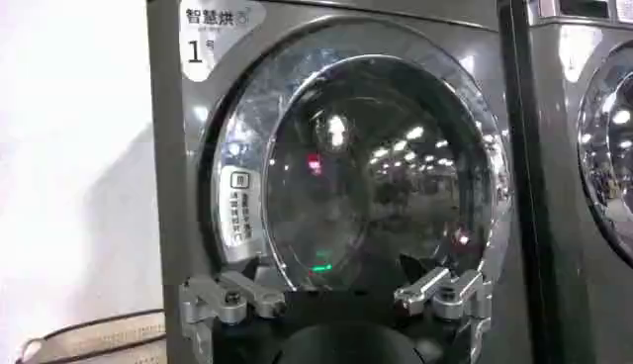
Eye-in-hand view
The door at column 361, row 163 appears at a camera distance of 23 inches.
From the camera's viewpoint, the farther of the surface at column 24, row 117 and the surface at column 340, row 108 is the surface at column 24, row 117.
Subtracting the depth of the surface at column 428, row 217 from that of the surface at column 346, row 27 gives -4 inches.
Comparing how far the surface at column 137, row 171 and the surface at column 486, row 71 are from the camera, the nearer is the surface at column 486, row 71.
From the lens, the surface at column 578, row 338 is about 28 inches away.
